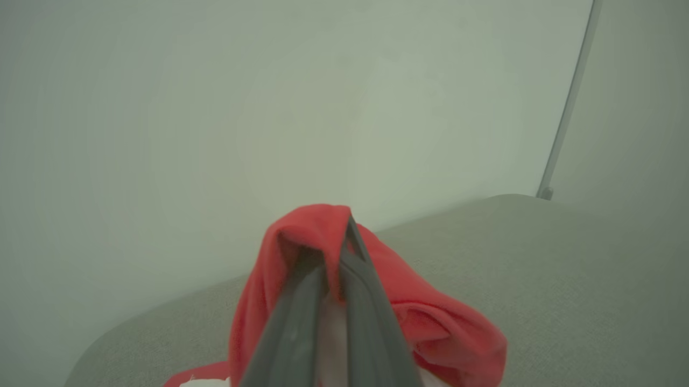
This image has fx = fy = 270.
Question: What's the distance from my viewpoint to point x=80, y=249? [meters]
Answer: Roughly 0.334 m

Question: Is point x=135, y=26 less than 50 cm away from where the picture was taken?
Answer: Yes

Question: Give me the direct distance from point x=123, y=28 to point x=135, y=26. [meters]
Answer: Roughly 0.012 m

